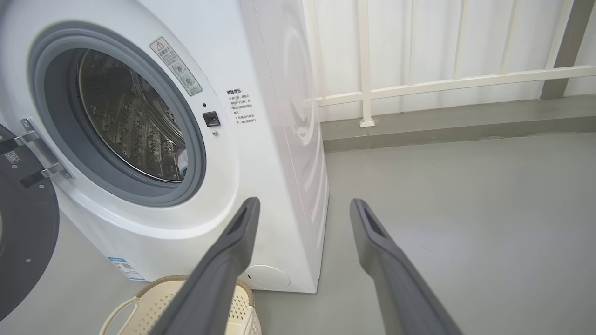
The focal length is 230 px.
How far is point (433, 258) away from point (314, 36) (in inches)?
35.09

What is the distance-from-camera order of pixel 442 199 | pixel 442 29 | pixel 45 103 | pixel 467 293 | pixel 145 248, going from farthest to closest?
pixel 442 29, pixel 442 199, pixel 145 248, pixel 467 293, pixel 45 103

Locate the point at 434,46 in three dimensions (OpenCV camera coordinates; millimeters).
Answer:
(560, -488, 911)

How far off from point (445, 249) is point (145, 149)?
2.643 feet

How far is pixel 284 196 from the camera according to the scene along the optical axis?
0.366 meters

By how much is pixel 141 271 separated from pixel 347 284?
54.4 cm

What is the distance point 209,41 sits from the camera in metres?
0.263

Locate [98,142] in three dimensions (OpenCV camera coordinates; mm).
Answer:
(-427, -51, 476)

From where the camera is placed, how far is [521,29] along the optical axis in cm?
83.2

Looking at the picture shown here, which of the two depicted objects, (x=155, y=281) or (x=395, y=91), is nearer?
(x=155, y=281)

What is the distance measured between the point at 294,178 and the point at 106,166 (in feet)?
1.340

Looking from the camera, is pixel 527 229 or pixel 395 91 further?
pixel 395 91

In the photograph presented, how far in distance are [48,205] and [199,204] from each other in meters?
0.303

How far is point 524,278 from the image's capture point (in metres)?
0.452

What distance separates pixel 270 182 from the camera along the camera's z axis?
0.356 metres

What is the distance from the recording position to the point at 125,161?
51.3 cm

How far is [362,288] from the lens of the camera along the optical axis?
1.699 feet

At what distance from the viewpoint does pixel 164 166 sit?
1.913 feet

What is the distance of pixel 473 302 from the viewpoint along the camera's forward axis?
17.33 inches

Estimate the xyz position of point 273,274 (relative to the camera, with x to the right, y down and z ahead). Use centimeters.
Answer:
(-5.1, 23.4, 49.1)

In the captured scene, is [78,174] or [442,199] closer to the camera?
[78,174]

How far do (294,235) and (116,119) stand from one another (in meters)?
0.507

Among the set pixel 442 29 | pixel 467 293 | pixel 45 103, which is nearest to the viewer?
pixel 45 103
